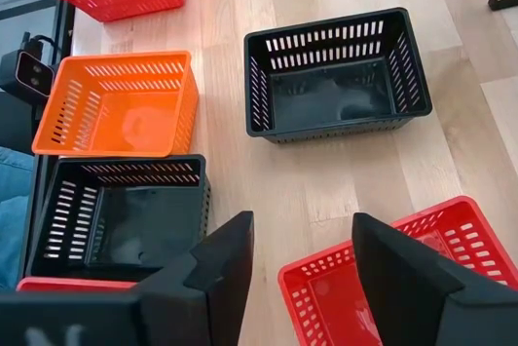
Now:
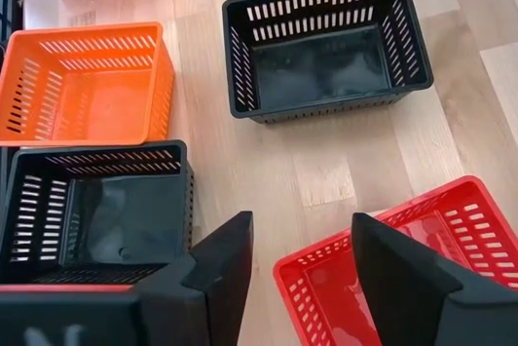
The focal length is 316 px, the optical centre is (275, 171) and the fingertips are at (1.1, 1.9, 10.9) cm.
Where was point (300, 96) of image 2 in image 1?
[310, 119]
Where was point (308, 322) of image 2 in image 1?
[308, 328]
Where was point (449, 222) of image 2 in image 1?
[448, 242]
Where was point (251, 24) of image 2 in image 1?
[269, 55]
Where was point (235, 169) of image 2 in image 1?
[248, 184]
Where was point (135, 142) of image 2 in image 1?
[160, 155]
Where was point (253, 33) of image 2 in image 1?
[271, 62]
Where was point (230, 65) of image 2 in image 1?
[248, 90]
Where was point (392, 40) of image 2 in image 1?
[397, 71]
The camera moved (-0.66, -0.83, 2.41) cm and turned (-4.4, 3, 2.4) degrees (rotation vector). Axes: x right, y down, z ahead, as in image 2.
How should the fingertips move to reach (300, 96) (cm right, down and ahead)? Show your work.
In image 1: (310, 119)
Lens distortion: small
With the camera's turn undone = (310, 119) rotated by (4.4, -3, -2.4) degrees = (291, 93)
Disparity in x = 291 − 300 = -9 px, too small to triangulate
Estimated depth ≈ 31.1 cm
Right of the camera = (x − centre x) × depth / focal length = (300 − 275) × 31.1 / 316 = 2.5 cm
Down from the camera = (y − centre y) × depth / focal length = (96 − 171) × 31.1 / 316 = -7.4 cm
Offset = (right, down, depth) − fingertips = (2.5, -7.4, 31.1) − (1.1, 1.9, 10.9) = (1.4, -9.3, 20.2) cm
Between the fingers? no
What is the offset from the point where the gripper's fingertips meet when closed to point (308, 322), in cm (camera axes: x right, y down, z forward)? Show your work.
In image 1: (308, 328)
Lens distortion: small
With the camera's turn undone = (308, 328) rotated by (4.4, -3, -2.4) degrees = (296, 297)
Disparity in y = 297 − 322 = -25 px
Pixels from centre = 297 − 171 = 126 px
Depth = (focal length × move down − pixels from centre × move ahead) / disparity = (316 × (-0.83) − 126 × 2.41) / (-25) = (-262.28 − 303.66) / (-25) = -565.94 / (-25) = 22.6 cm
Right of the camera = (x − centre x) × depth / focal length = (308 − 275) × 22.6 / 316 = 2.4 cm
Down from the camera = (y − centre y) × depth / focal length = (322 − 171) × 22.6 / 316 = 10.8 cm
Offset = (right, down, depth) − fingertips = (2.4, 10.8, 22.6) − (1.1, 1.9, 10.9) = (1.3, 8.9, 11.7) cm
Between the fingers? no
